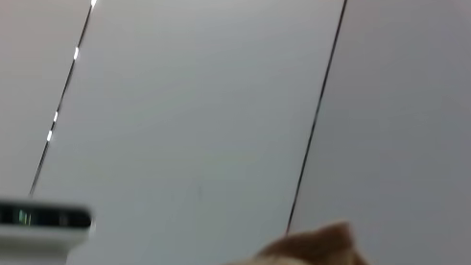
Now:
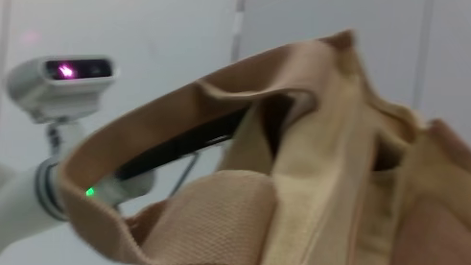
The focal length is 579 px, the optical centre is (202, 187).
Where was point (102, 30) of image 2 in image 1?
[155, 154]
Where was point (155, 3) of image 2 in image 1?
[218, 135]
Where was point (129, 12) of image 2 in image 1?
[187, 140]
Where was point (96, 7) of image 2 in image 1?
[153, 130]
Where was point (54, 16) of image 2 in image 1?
[106, 134]
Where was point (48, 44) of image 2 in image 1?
[94, 161]
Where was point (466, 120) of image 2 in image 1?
out of view
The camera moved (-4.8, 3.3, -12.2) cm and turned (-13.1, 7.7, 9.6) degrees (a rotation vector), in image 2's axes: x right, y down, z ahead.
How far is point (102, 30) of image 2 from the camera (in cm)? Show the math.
In image 1: (155, 154)
Lens distortion: small
With the camera's turn undone = (155, 154) rotated by (13.1, -7.7, -9.6) degrees = (55, 31)
Disparity in x = 55 − 102 = -47 px
Pixels from centre = 55 − 202 = -147 px
Depth = (focal length × move right − pixels from centre × move ahead) ÷ disparity = (579 × (-4.8) − (-147) × (-12.2)) ÷ (-47) = (-2779.2 − 1793.4) ÷ (-47) = -4572.6 ÷ (-47) = 97.3 cm
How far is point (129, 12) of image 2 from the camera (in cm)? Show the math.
In image 1: (187, 140)
Lens distortion: small
With the camera's turn undone = (187, 140) rotated by (13.1, -7.7, -9.6) degrees = (86, 11)
Disparity in x = 86 − 129 = -43 px
Pixels from centre = 86 − 202 = -116 px
Depth = (focal length × move right − pixels from centre × move ahead) ÷ disparity = (579 × (-4.8) − (-116) × (-12.2)) ÷ (-43) = (-2779.2 − 1415.2) ÷ (-43) = -4194.4 ÷ (-43) = 97.5 cm
